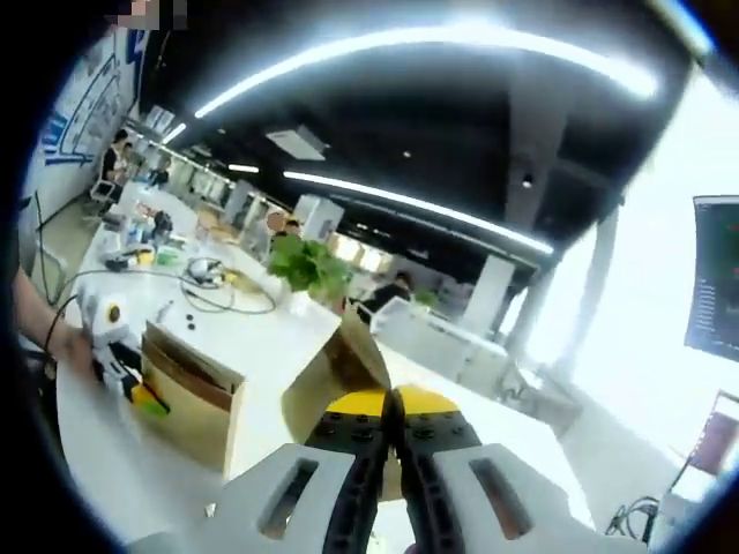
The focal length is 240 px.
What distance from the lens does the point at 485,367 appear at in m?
2.623

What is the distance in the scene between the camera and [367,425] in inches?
3.04

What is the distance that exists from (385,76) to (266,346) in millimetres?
2567

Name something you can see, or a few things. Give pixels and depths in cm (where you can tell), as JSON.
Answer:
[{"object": "flat tan mask packet", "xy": [337, 368]}, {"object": "open-topped box", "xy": [194, 399], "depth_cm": 15.7}, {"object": "plant", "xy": [306, 267], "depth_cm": 89.2}]

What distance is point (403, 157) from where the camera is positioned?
3230mm

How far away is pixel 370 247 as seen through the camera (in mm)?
5042

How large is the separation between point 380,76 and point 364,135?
1152 mm

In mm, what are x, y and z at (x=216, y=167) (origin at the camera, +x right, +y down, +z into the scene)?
(-3914, -2490, 4130)

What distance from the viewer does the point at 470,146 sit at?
2.481 metres

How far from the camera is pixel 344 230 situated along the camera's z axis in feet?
16.692

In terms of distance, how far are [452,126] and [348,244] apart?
3299mm

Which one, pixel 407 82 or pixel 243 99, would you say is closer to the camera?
pixel 407 82

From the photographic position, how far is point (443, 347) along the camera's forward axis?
3.995 feet

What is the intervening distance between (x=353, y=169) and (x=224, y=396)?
4368 millimetres

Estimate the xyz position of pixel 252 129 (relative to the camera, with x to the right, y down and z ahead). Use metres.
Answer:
(-2.497, -2.701, 3.363)

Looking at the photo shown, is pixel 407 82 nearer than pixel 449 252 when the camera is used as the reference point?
Yes

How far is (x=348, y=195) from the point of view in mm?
4881

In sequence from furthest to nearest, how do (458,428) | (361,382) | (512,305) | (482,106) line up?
(512,305) → (482,106) → (361,382) → (458,428)
